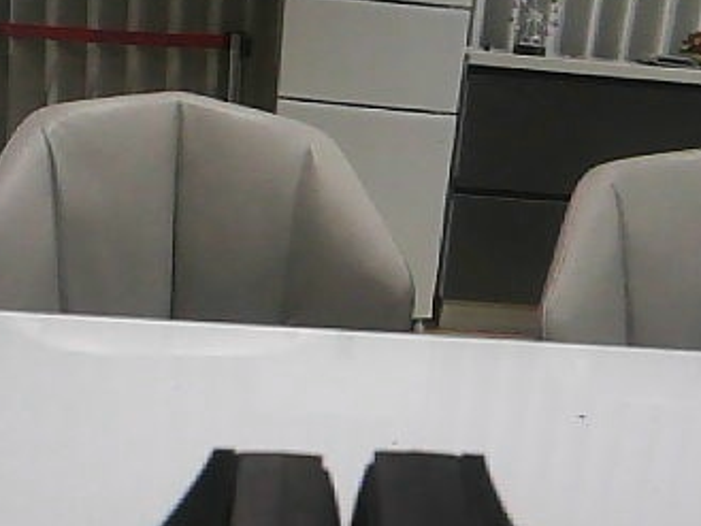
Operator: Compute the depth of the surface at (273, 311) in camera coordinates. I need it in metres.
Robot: 1.150 m
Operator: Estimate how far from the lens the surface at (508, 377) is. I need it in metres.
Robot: 0.851 m
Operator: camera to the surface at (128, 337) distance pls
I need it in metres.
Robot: 0.870 m
